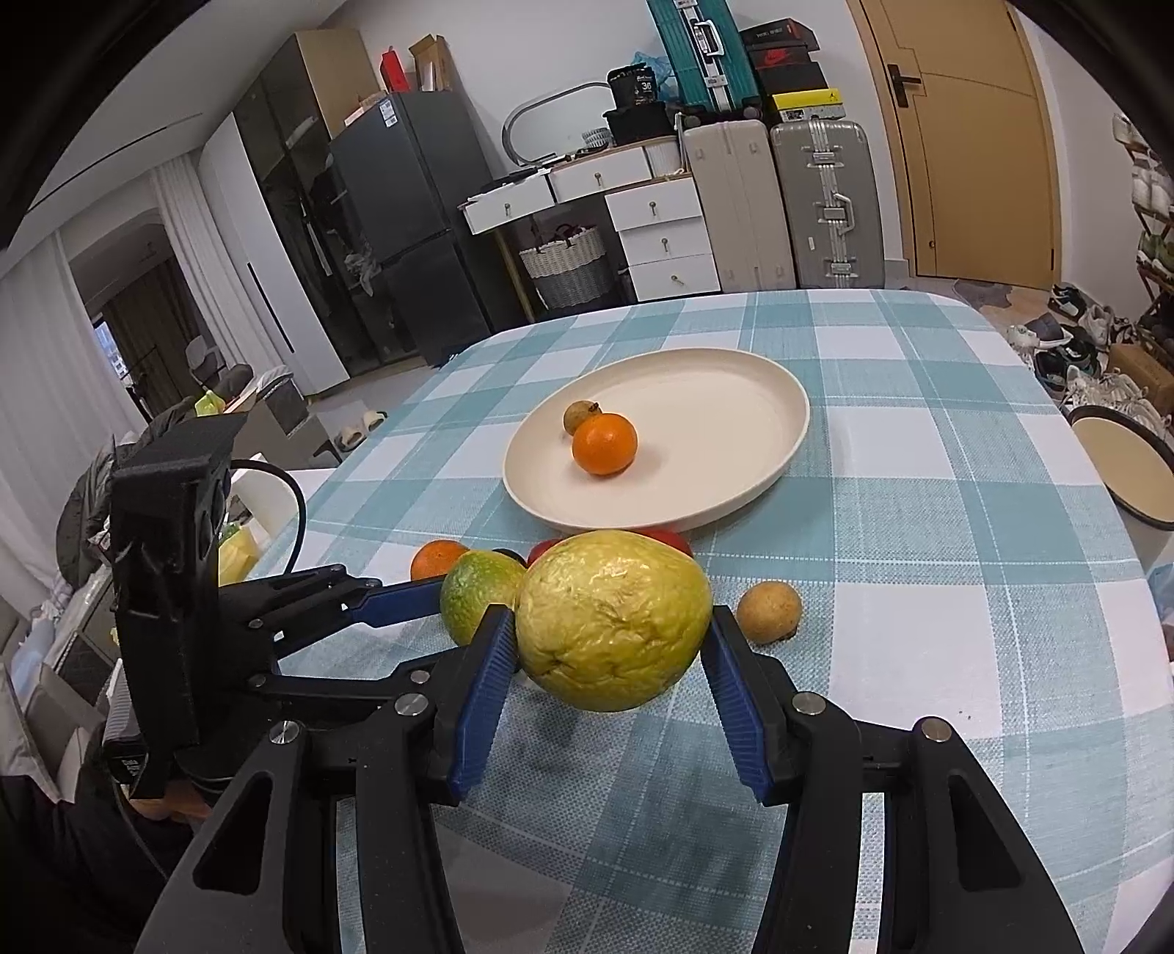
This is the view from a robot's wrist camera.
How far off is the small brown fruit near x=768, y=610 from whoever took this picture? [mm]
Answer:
159mm
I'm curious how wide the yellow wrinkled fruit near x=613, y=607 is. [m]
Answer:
0.043m
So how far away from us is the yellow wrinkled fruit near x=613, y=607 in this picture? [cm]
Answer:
9.3cm
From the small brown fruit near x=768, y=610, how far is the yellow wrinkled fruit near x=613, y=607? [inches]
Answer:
3.6in
